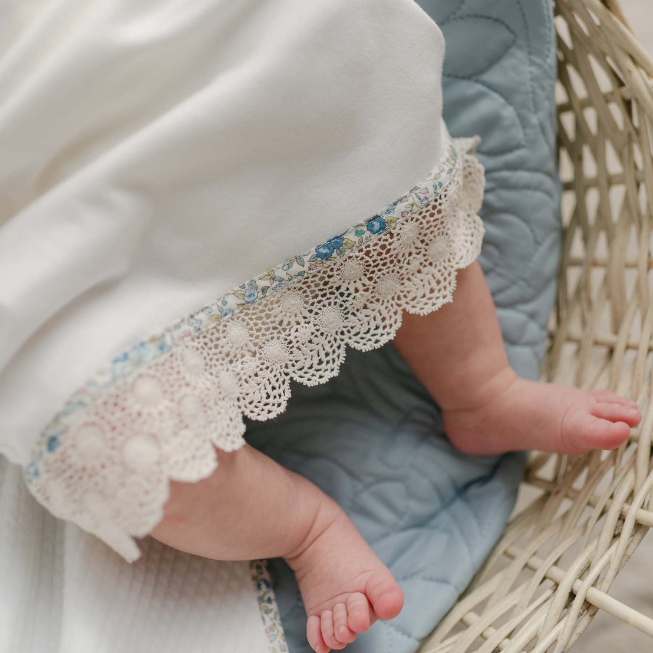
### Judging by the image, how wide do you think the crochet lace edging seen at (253, 358) is in millimeters? Return JSON.
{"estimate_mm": 47}

